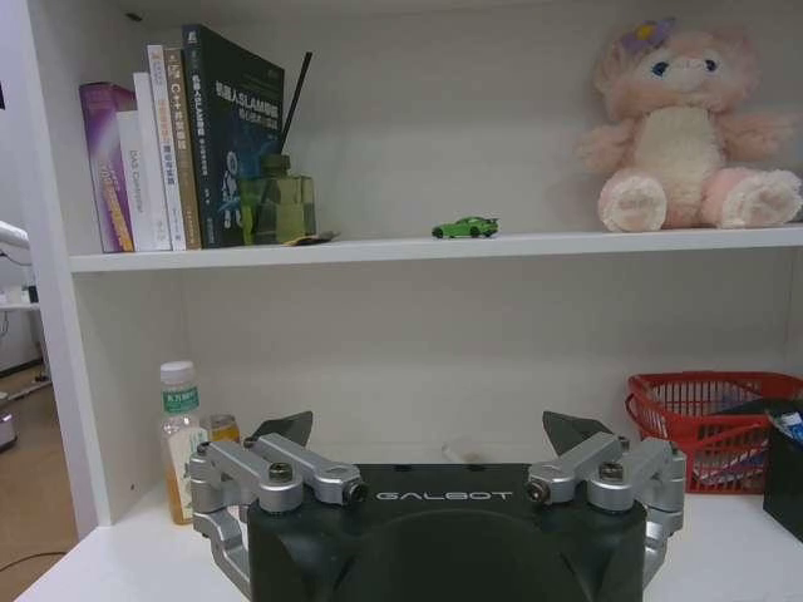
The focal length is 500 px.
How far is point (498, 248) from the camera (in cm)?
53.2
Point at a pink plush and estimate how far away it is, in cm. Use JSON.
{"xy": [689, 126], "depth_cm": 60.2}
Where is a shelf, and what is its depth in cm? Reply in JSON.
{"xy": [427, 248], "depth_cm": 53.7}
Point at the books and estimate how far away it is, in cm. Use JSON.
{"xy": [183, 139], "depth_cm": 58.7}
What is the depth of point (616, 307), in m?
0.768
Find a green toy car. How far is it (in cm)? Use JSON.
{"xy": [464, 226], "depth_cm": 58.9}
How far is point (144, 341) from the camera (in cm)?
71.1
